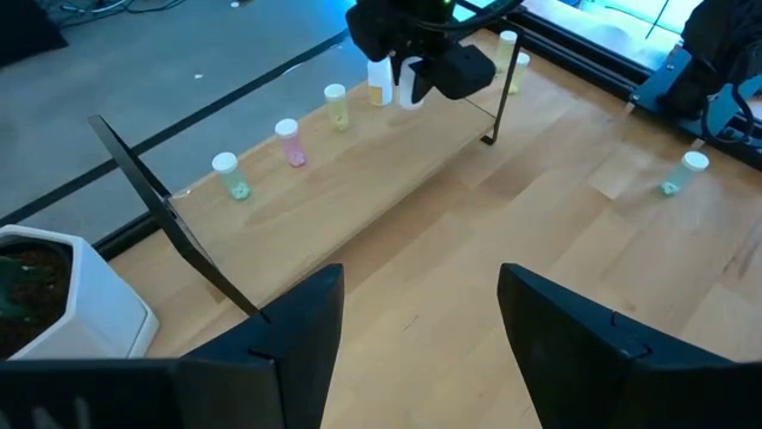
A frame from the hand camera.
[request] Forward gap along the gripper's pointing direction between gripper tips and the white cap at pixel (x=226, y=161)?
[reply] 33.1 cm.
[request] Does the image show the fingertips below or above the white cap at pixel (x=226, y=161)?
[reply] Below.
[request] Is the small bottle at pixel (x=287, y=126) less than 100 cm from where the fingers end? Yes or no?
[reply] Yes.
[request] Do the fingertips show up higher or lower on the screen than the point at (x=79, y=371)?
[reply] Higher.
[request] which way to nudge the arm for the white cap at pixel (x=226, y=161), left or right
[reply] Left.
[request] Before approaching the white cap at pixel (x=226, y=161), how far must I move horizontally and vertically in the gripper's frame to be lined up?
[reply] Left: 18.9 cm / down: 3.2 cm.
